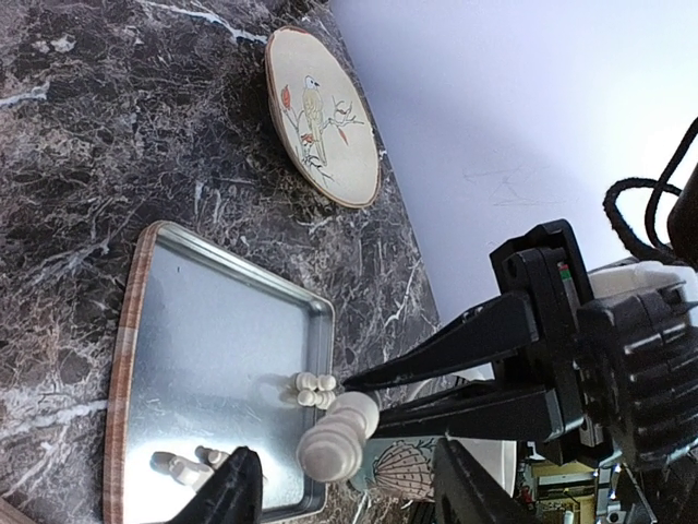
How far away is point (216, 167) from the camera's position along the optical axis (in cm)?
24.3

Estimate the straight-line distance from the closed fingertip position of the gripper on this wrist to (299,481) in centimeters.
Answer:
19.1

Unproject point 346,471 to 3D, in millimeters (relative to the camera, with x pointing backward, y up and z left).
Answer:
(-78, -48, -2)

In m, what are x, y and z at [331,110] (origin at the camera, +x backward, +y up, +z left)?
(-0.390, 0.167, 0.009)

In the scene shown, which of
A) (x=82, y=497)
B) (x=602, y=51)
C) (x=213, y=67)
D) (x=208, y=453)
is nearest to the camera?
(x=82, y=497)

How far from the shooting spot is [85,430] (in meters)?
0.132

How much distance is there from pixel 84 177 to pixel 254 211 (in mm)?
132

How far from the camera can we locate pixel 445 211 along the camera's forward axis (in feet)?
2.030

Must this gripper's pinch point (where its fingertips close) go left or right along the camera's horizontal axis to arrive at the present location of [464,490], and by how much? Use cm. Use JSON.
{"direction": "right", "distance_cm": 2.4}

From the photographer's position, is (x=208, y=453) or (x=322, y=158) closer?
(x=208, y=453)

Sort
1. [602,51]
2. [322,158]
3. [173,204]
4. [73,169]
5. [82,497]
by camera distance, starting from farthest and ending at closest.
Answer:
[602,51], [322,158], [173,204], [73,169], [82,497]

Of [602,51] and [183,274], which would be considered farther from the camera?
[602,51]

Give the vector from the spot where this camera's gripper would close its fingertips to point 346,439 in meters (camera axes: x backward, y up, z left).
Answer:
(0.011, 0.013, 0.001)

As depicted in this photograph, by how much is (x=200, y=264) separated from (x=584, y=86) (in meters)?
0.584

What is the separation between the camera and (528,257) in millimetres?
124

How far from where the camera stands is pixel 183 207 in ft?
0.698

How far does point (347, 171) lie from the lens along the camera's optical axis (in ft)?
1.268

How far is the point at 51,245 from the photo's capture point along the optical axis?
13.7cm

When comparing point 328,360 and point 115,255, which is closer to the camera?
point 115,255

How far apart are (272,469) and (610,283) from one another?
0.228 m

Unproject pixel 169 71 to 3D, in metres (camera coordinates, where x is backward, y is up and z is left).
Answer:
(-0.215, 0.130, 0.116)

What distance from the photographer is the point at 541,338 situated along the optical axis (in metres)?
0.119

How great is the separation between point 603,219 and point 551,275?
522 mm

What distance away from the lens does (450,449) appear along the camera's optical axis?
0.083 meters

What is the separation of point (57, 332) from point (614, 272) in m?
0.229

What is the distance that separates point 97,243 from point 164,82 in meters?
0.121

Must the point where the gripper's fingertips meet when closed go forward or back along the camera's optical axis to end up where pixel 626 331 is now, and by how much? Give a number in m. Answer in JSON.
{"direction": "back", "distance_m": 0.041}
